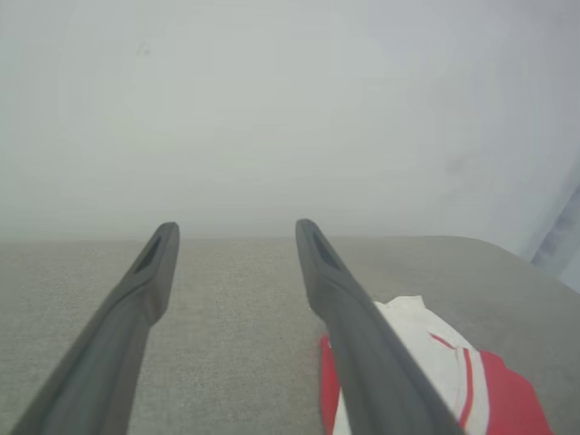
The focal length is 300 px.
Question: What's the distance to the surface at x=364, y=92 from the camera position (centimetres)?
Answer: 61

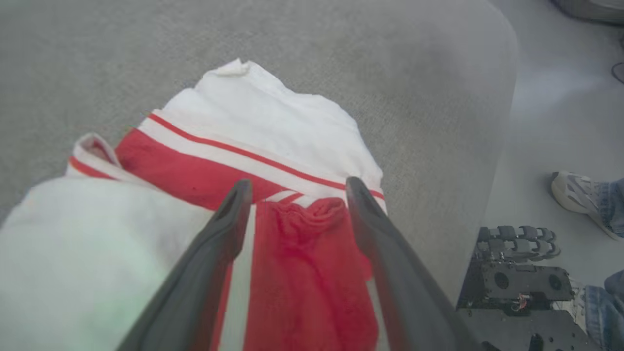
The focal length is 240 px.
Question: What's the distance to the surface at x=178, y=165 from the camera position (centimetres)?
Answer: 14

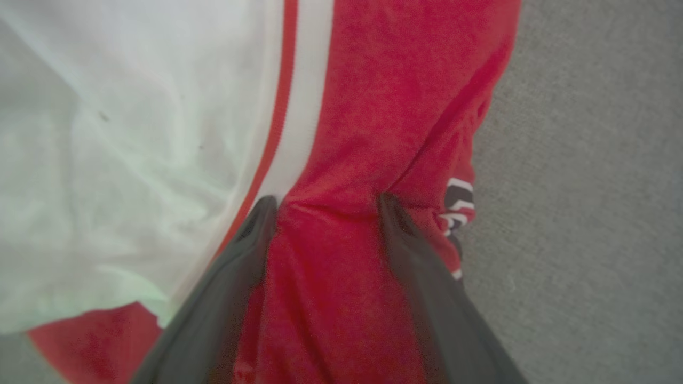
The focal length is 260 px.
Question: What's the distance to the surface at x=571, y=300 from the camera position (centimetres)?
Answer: 11

